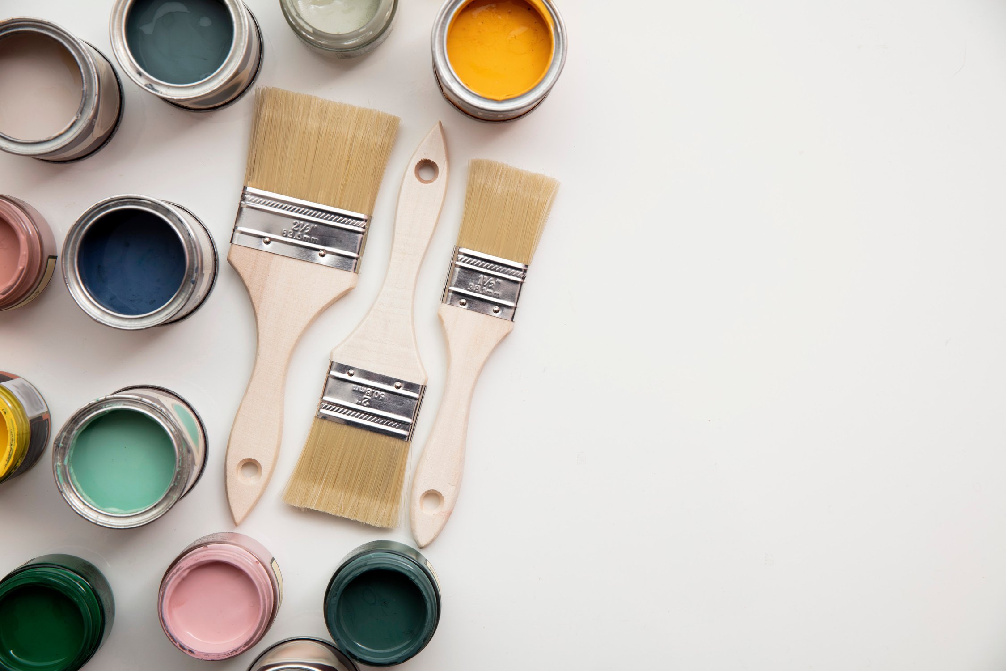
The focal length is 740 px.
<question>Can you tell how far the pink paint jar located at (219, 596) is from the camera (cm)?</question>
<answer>About 33.6 centimetres.</answer>
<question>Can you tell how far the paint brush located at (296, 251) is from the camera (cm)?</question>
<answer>About 34.6 centimetres.</answer>
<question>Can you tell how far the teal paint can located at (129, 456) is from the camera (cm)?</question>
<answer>About 32.8 centimetres.</answer>
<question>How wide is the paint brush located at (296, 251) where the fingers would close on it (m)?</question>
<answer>About 0.061 metres.</answer>
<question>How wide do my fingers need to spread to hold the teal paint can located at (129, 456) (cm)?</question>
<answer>About 5.8 centimetres.</answer>
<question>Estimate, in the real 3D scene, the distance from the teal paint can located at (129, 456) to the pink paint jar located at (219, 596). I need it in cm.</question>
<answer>About 7.5 centimetres.</answer>
